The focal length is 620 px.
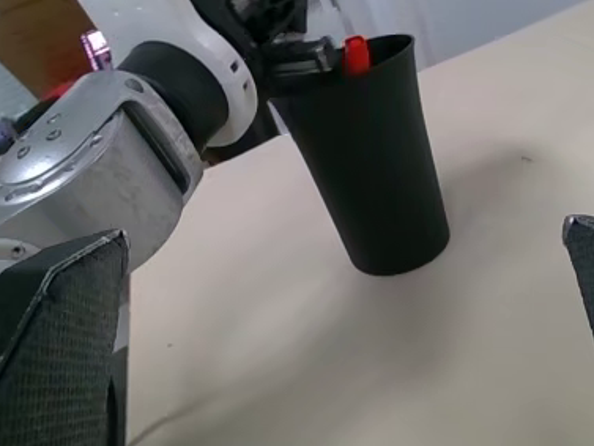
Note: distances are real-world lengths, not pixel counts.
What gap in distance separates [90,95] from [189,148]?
3.9 centimetres

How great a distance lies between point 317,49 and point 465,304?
5.31 inches

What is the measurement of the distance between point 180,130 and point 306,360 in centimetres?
13.3

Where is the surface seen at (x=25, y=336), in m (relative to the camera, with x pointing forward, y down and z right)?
(0.066, 0.012, -0.029)

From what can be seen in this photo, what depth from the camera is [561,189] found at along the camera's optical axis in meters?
0.350

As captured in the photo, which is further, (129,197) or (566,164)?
(566,164)

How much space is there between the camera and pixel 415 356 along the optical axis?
0.891ft

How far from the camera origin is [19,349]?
2.53 inches

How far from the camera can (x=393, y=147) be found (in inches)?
11.85

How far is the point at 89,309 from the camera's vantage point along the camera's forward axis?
82 mm

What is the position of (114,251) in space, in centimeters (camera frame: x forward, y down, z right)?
(9.6, 0.4, -2.8)

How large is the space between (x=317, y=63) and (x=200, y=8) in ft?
0.175

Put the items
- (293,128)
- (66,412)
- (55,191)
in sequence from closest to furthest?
(66,412), (55,191), (293,128)

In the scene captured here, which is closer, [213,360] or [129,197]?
[129,197]

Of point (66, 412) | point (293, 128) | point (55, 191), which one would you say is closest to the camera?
point (66, 412)

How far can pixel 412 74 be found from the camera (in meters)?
0.302

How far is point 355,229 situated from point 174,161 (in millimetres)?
131

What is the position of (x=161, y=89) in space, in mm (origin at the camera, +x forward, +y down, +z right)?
(227, -49, -50)

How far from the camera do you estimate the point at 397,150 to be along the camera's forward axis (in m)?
0.304

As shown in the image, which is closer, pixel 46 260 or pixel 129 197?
pixel 46 260

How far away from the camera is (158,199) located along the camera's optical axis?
0.216m

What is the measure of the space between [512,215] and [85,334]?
1.005ft

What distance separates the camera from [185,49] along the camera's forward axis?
9.36 inches
